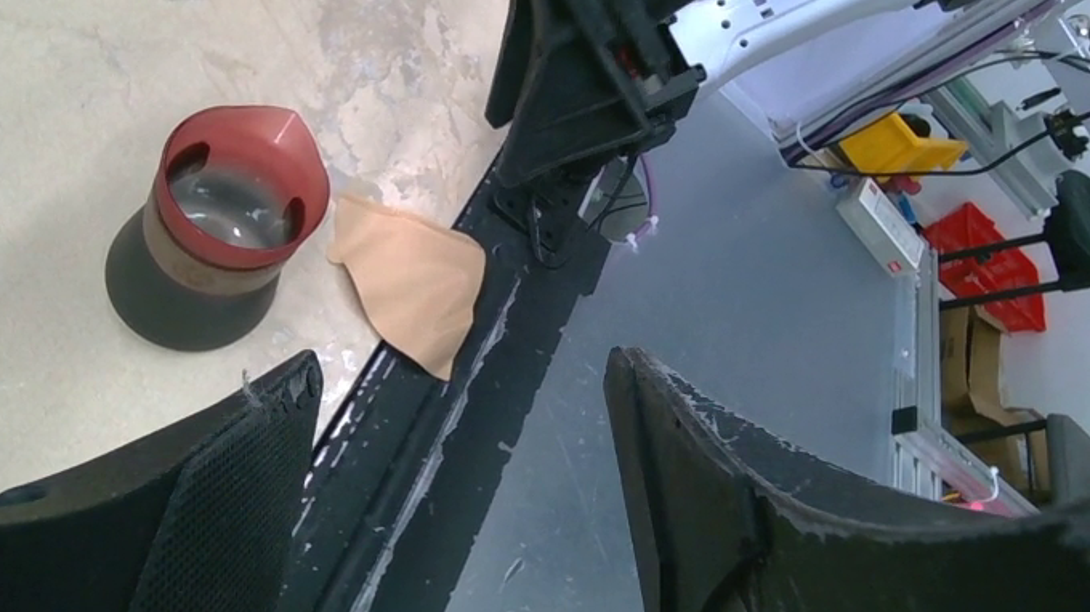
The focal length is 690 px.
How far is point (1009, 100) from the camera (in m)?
1.20
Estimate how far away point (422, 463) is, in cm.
42.6
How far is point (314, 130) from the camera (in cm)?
48.2
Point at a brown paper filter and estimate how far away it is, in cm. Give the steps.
Pixel: (411, 260)
Edge pixels: (328, 259), (472, 314)
Size in the image = √((472 − 328)² + (314 − 259)²) = 154 px
True size ≈ 10.4 cm
Depth = focal length × true size ÷ size in the image = 690 × 10.4 ÷ 154 = 46.6 cm
